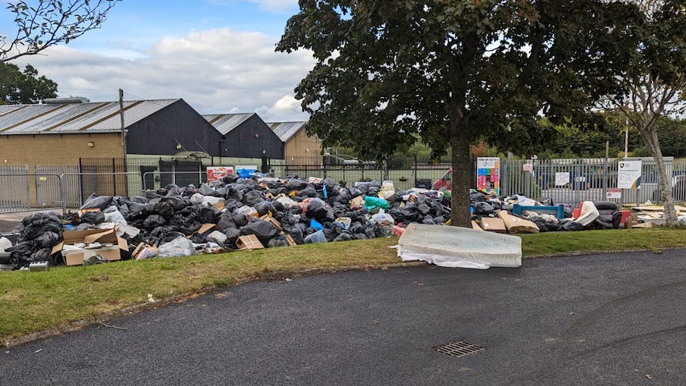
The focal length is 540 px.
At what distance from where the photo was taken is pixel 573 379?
4367 mm

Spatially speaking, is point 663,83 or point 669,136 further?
point 669,136

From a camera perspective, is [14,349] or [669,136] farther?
[669,136]

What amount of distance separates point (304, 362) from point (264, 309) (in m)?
1.91

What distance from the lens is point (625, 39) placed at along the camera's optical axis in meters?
9.74

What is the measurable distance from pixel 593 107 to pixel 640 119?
2925mm

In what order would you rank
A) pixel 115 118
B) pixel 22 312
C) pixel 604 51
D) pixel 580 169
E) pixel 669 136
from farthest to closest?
pixel 669 136 > pixel 115 118 > pixel 580 169 > pixel 604 51 > pixel 22 312

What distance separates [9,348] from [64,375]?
110 cm

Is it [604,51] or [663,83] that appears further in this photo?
[663,83]

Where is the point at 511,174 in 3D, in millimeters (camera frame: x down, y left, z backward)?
(-750, -6975, -22604)

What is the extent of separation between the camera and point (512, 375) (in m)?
4.47

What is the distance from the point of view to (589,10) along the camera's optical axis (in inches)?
383

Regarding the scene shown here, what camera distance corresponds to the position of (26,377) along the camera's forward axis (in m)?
4.50

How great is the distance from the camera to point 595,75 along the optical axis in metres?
10.7

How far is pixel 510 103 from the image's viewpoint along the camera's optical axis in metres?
9.46

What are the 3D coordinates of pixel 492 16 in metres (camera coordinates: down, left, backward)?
(-2.67, -2.26, -8.33)

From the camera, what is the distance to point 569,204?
21.6m

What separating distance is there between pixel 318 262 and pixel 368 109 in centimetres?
298

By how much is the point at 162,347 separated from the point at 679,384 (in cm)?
450

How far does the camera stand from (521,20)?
9147 mm

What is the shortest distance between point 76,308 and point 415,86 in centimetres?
677

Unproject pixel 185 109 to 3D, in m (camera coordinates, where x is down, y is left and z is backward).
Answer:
(-5.71, 10.81, -37.53)

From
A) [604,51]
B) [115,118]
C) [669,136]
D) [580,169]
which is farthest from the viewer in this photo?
[669,136]
